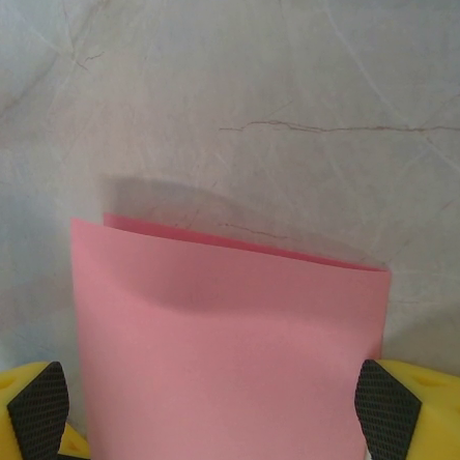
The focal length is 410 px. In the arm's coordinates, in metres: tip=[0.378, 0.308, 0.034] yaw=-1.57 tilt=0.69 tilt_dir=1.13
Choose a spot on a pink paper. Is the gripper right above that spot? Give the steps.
Pink paper: pixel (224, 346)
Where the gripper would land: (258, 348)
Error right in the image ≈ -0.011 m
Error up in the image ≈ -0.003 m
Image right, in the arm's axes = (cos(yaw), sin(yaw)) = (cos(-1.57), sin(-1.57)) = (0.001, -1.000)
Image up, in the arm's axes = (-sin(yaw), cos(yaw)) = (1.000, 0.001)
Move = error right × image right + error up × image up = -0.011 × (0.001, -1.000) + (-0.003) × (1.000, 0.001) = (-0.003, 0.011) m
Goal = tip + move = (0.378, 0.308) + (-0.003, 0.011) = (0.375, 0.319) m
Length of the move = √((-0.003)² + 0.011²) = 0.011 m
Lined up (within 0.02 m)? 0.011 < 0.02, so yes
